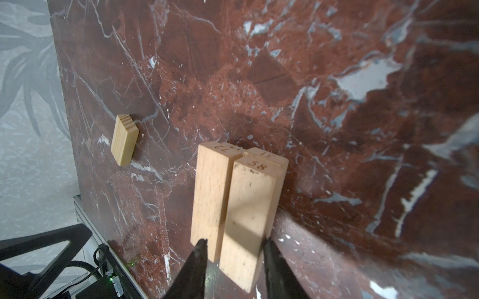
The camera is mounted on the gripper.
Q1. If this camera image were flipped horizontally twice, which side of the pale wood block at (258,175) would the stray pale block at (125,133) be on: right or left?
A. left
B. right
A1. A.

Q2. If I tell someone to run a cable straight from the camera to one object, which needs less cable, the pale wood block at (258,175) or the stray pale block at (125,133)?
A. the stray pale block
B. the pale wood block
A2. B.

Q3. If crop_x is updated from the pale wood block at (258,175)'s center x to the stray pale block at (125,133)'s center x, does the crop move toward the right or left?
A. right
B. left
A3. B.

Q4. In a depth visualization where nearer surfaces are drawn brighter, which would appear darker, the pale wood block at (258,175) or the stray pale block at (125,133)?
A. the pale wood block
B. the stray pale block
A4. B.

